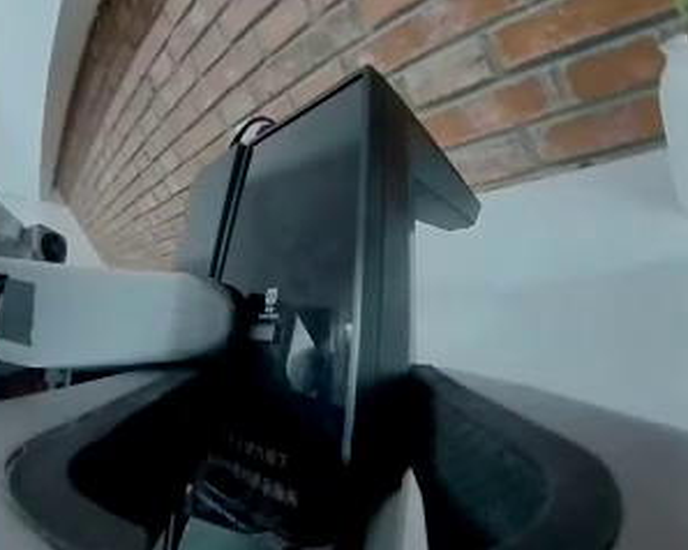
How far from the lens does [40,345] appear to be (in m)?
0.082

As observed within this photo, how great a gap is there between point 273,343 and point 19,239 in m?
0.143

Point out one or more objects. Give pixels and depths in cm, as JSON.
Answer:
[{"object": "dark screen", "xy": [312, 283], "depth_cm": 11.0}]

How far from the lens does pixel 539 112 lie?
1.124 ft

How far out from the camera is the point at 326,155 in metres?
0.112

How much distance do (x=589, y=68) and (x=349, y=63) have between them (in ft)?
0.973

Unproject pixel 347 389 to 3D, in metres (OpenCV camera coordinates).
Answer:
(0.001, 0.033, 0.102)

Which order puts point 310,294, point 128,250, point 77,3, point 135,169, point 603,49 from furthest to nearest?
1. point 128,250
2. point 135,169
3. point 77,3
4. point 603,49
5. point 310,294

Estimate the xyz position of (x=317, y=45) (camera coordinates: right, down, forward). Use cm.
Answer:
(-3.2, -32.1, 41.9)

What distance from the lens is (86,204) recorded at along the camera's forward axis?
162.8 centimetres

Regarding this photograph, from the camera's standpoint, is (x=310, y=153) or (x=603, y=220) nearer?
(x=310, y=153)

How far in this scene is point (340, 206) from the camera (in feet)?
0.354

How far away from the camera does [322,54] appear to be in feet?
1.396

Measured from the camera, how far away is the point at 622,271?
0.247 m

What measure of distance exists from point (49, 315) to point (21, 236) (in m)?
0.096

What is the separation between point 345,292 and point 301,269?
18mm

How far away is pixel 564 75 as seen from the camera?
0.995ft

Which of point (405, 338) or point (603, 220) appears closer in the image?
point (405, 338)
